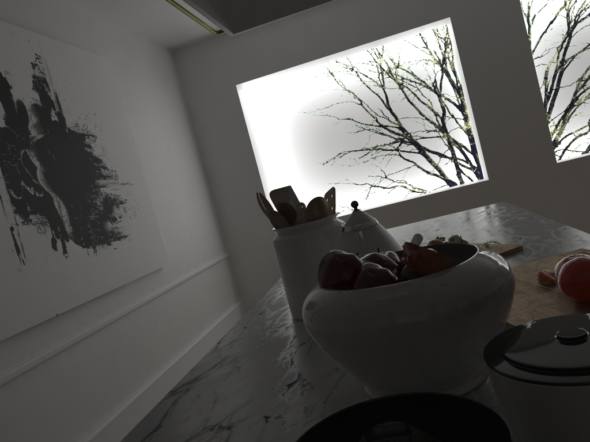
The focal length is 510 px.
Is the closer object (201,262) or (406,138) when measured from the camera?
(201,262)

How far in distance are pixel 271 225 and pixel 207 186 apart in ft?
2.06

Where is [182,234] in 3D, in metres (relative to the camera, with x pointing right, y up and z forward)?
(-0.80, -0.10, 3.61)

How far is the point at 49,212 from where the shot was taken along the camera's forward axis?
2273 mm

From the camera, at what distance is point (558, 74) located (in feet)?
13.4

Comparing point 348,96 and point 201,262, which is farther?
point 348,96

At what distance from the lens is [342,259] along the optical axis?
2.10ft

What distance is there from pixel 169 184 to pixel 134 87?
2.27 feet

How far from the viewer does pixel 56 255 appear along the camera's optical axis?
2.25 meters

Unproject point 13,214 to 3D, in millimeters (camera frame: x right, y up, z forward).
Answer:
(-1136, 24, 2062)

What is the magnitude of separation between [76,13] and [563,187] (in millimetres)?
3506

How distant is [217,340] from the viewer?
12.1ft

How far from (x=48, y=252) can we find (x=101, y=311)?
1.50ft

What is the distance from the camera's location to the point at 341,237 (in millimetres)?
955

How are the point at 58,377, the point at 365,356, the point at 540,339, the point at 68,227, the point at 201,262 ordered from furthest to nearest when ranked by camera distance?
the point at 201,262, the point at 68,227, the point at 58,377, the point at 365,356, the point at 540,339

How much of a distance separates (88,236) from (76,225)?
93 millimetres

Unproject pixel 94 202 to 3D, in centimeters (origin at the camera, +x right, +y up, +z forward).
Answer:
(-103, 9, 261)

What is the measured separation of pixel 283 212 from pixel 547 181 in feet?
10.9

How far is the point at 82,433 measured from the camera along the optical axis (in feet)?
7.22

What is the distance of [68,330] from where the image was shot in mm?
2267

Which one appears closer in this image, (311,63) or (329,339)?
(329,339)

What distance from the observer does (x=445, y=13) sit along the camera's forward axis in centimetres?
383

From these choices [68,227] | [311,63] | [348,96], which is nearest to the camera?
[68,227]
